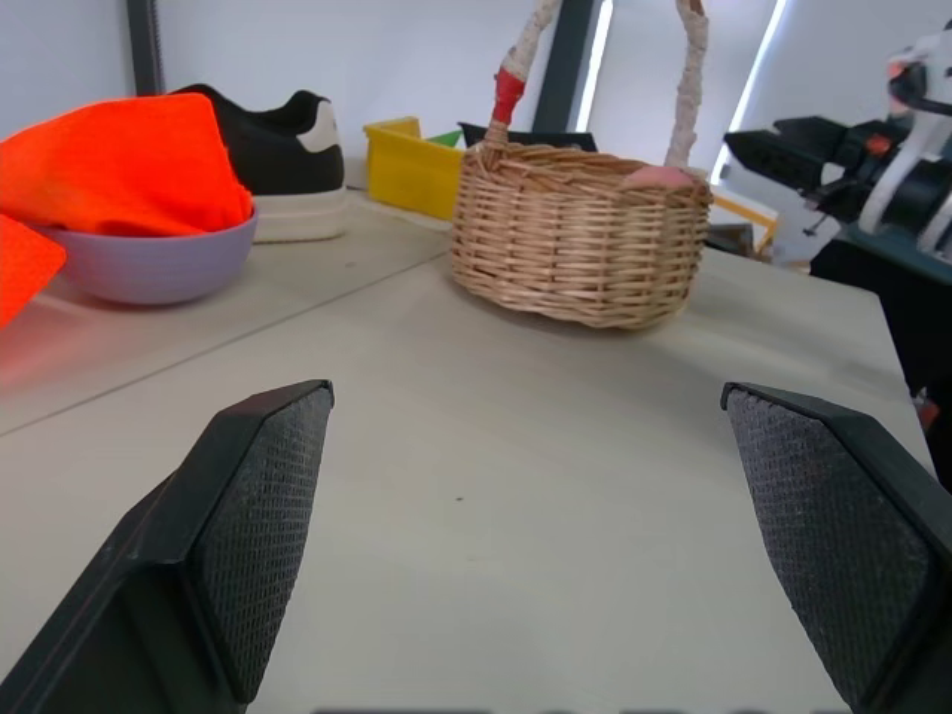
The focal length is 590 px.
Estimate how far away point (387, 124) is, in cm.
67.0
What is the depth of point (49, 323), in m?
0.328
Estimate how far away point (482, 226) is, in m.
0.415
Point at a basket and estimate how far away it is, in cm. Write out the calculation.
Location: (563, 241)
Opposite edges: (483, 142), (711, 199)
Size in pixels = sqrt((711 - 483)**2 + (199 - 142)**2) = 235 px
Actual size ~ 16.4 cm
Distance = focal length * actual size / size in pixels = 590 * 16.4 / 235 = 41.2 cm
